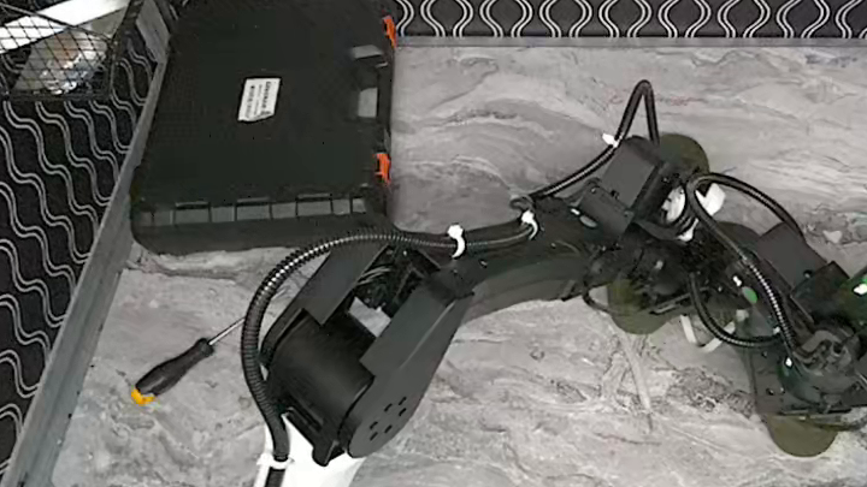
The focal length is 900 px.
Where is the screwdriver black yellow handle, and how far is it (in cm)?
(145, 393), 90.5 cm
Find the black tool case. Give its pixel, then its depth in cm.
(273, 119), 105.9 cm
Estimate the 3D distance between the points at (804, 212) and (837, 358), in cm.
47.5
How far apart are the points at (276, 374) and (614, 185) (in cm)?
33.7
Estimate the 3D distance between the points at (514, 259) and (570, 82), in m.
0.58
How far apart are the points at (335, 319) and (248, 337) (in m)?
0.06
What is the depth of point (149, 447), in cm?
88.6
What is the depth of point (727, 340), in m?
0.75
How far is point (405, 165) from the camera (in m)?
1.10
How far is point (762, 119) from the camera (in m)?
1.15
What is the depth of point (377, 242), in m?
0.57
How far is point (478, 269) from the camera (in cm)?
60.3
